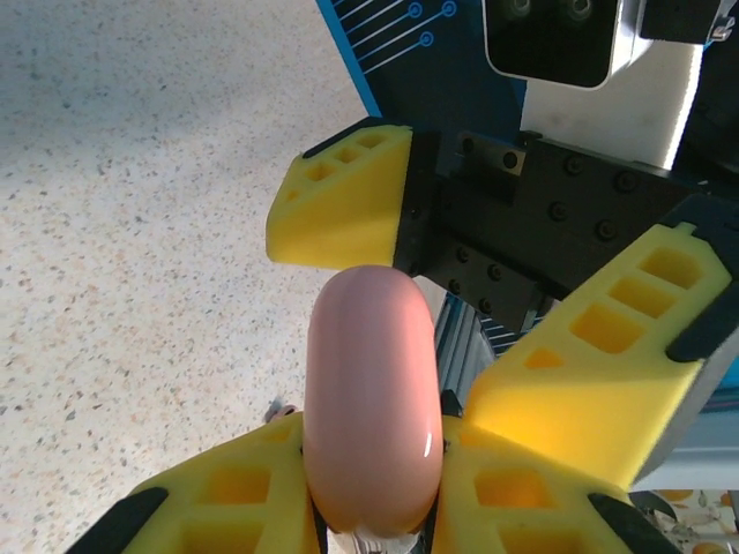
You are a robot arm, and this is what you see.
**Question:** What's the depth of point 665,192 in this frame in m?
**Answer:** About 0.118 meters.

**Question:** Say the depth of point 589,492. I need it in m.
**Answer:** About 0.065 meters.

**Question:** Report the depth value at point 455,448. I need it in m.
**Answer:** Roughly 0.076 meters from the viewpoint.

